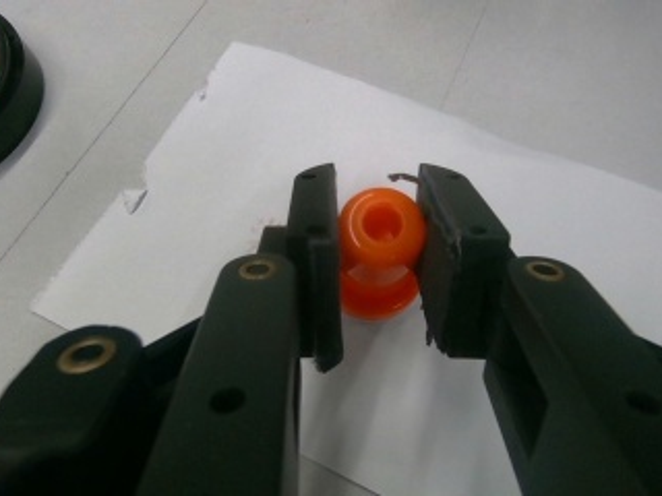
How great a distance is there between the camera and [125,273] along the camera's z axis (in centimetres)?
12.0

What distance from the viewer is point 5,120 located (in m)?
0.130

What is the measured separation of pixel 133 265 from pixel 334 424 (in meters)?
0.067

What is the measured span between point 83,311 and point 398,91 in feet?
0.364

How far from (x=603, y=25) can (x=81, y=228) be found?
0.183 metres

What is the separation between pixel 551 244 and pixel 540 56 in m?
0.070

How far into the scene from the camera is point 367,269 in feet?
0.334

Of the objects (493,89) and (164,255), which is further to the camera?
(493,89)

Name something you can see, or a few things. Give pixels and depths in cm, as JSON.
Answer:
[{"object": "orange knob-shaped stamp", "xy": [379, 296], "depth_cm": 10.6}]

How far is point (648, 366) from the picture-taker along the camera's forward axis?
0.177ft

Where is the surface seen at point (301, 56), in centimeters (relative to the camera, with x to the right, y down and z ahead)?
(-1.0, -6.4, 14.9)

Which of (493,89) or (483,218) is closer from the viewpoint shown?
(483,218)

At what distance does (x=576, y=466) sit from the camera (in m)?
0.052

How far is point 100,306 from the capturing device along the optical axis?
0.117 metres

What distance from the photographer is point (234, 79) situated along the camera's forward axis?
0.146 meters

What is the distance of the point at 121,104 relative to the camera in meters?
0.142

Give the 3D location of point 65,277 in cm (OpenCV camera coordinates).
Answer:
(-7.0, 0.8, 12.0)

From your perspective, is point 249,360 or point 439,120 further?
point 439,120
